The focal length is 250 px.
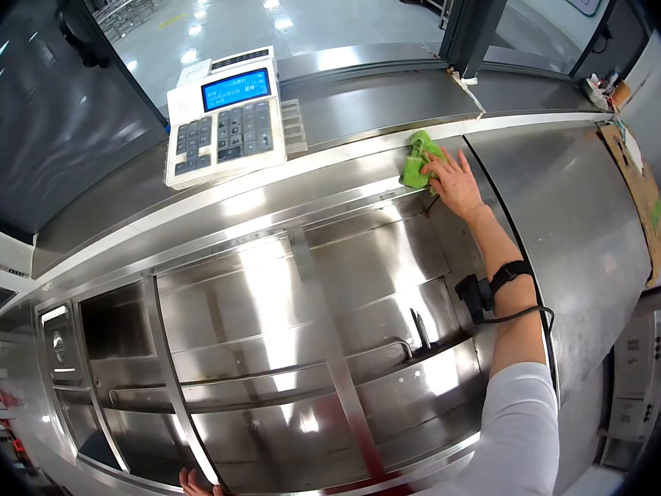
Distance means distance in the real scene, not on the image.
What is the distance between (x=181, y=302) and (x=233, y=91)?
27.36 inches

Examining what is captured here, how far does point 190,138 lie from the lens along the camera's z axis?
327 mm

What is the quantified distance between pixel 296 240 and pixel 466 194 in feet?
1.036

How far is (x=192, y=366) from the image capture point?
0.752m

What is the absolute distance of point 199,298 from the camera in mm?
726

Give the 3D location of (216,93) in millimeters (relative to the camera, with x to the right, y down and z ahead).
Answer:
(-187, -251, 331)

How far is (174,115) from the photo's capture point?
12.97 inches

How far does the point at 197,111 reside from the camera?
335mm

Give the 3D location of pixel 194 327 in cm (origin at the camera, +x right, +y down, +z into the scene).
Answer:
(-45.0, 27.1, 73.1)

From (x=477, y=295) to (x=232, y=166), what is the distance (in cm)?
38.2

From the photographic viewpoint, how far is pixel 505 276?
0.902 feet

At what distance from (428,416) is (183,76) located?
3.092ft

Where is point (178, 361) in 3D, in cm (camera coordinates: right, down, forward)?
(-55.6, 42.9, 74.5)

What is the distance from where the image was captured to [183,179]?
0.321 metres

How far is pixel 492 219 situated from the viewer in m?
0.351

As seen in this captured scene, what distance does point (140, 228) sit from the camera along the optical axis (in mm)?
426
